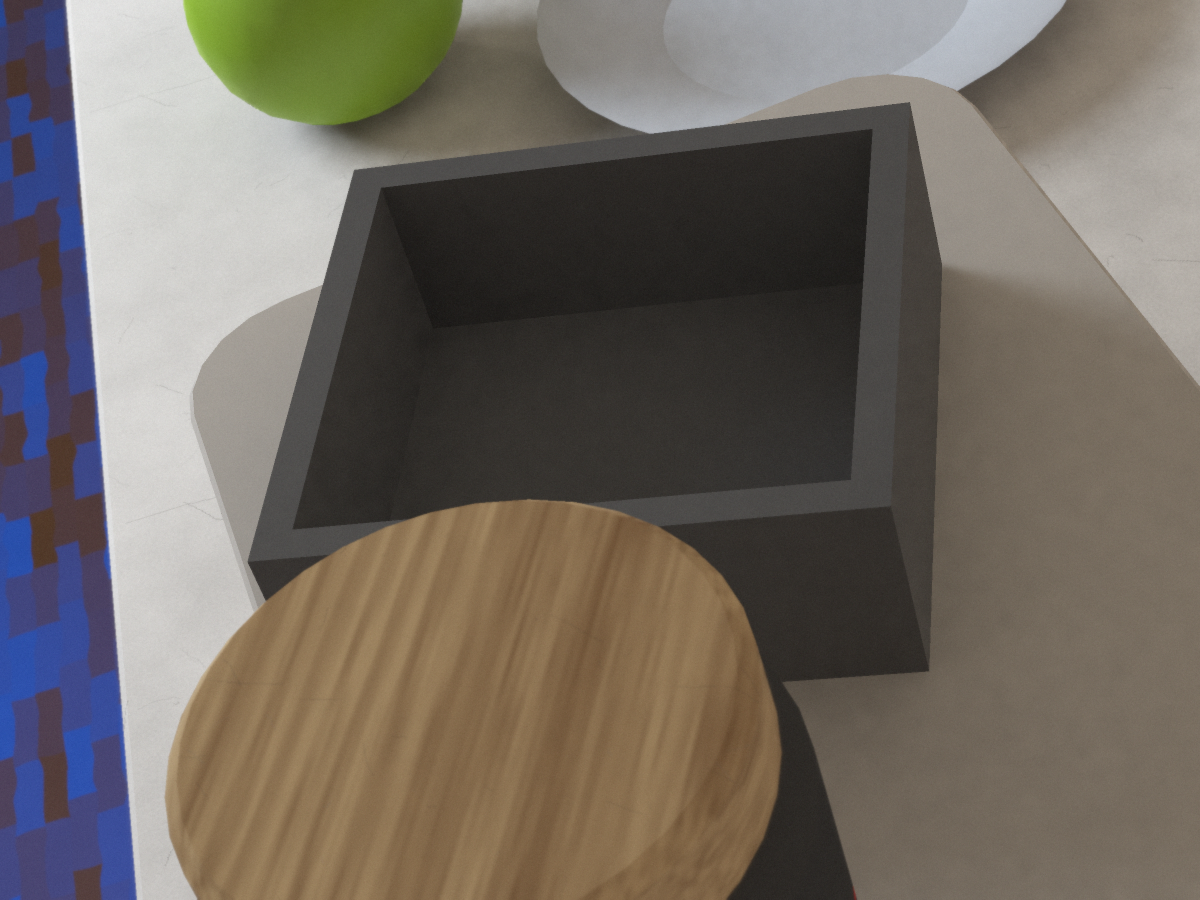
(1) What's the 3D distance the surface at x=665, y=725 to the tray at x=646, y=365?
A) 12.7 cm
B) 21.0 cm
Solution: B
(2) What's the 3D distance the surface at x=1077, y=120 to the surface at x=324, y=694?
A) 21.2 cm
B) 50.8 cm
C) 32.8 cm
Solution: B
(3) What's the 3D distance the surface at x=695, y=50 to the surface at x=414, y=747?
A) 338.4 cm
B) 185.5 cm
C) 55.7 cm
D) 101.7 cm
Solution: C
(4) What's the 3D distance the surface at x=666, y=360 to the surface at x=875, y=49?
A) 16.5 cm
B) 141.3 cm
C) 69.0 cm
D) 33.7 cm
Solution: D
